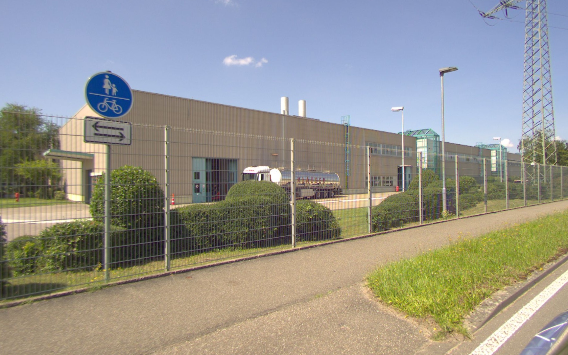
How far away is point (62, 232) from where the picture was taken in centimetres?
615

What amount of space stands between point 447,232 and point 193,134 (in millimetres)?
28969

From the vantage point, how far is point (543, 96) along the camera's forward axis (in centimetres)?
4511

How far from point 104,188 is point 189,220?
6.63 ft

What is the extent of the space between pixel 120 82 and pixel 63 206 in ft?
5.67

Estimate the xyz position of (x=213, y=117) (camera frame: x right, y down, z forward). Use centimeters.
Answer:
(-749, -614, 3481)

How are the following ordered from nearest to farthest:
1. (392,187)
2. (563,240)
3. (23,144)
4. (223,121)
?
(23,144) < (563,240) < (392,187) < (223,121)

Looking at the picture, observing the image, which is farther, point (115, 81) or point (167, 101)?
point (167, 101)

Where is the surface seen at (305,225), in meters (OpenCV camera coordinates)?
(0.65, 1.40, 9.82)

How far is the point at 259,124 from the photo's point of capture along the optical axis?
38748 millimetres

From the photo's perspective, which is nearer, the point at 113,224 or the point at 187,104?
the point at 113,224

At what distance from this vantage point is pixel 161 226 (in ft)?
25.8

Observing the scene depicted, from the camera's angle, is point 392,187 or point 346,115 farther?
point 346,115

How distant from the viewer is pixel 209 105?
3453cm

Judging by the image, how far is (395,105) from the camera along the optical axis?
25476 millimetres

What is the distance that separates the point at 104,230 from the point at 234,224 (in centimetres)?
298

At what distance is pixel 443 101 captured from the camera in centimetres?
1102

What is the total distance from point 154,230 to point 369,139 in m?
49.3

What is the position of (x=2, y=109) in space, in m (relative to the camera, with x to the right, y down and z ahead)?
(-3.10, -0.72, 3.58)

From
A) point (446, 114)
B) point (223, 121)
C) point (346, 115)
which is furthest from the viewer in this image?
point (346, 115)

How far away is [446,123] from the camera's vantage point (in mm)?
11059

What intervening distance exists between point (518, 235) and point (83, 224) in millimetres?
8706

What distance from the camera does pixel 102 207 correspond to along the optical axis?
685 cm
